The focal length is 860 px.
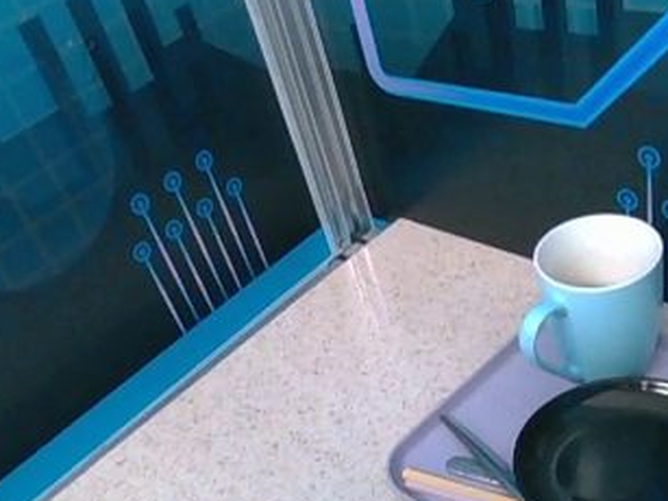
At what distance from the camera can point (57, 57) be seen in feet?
2.23

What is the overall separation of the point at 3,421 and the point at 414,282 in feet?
1.23

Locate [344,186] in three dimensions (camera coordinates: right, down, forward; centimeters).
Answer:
(1.1, -6.3, 88.2)

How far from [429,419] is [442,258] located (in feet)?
0.71

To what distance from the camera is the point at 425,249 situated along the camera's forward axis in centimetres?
81.2

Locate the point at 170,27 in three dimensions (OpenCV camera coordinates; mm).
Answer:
(-135, -182, 738)

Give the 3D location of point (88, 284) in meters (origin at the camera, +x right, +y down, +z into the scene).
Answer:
(-0.210, 0.030, 0.737)

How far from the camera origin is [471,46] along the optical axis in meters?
0.68

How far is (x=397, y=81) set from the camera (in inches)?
30.06

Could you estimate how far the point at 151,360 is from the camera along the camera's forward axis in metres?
0.80

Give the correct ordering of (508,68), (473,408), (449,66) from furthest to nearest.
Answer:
(449,66), (508,68), (473,408)

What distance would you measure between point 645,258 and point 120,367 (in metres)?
0.47

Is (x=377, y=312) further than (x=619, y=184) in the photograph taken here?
Yes

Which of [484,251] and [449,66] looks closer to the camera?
[449,66]

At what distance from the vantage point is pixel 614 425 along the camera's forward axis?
0.55 meters

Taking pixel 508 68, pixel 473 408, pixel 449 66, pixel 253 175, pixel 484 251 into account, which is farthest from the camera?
pixel 253 175

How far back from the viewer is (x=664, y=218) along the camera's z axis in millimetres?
630

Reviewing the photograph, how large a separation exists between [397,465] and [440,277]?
0.733 feet

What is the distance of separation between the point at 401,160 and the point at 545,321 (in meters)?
0.31

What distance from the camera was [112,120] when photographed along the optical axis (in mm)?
720

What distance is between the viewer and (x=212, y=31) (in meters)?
0.77

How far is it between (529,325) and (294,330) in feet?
0.89

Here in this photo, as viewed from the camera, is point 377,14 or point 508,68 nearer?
point 508,68
